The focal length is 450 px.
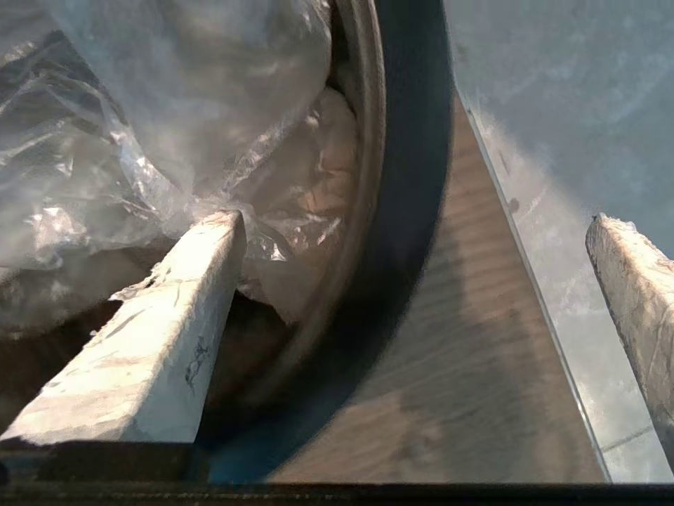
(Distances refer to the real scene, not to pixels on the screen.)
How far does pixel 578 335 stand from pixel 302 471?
31.1 centimetres

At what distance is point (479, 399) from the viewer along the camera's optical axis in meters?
0.45

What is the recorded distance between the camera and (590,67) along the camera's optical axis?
0.42 meters

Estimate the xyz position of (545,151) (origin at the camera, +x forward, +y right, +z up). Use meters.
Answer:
(0.425, 0.204, 0.099)

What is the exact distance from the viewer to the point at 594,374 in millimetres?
449

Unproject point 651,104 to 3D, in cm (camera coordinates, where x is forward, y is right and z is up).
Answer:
(42.2, 31.4, 14.9)

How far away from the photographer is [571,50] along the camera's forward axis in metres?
0.42

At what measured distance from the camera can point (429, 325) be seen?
441 millimetres

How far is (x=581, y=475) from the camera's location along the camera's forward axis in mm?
459

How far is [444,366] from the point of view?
445mm

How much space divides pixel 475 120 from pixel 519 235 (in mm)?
120

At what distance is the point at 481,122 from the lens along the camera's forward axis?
421mm

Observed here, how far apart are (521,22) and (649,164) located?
192mm

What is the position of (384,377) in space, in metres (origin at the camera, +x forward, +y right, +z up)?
(0.444, 0.048, -0.123)

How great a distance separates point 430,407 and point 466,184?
226 millimetres

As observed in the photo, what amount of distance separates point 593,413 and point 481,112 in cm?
33.4

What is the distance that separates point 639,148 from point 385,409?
0.37 metres

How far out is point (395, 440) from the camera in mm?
453
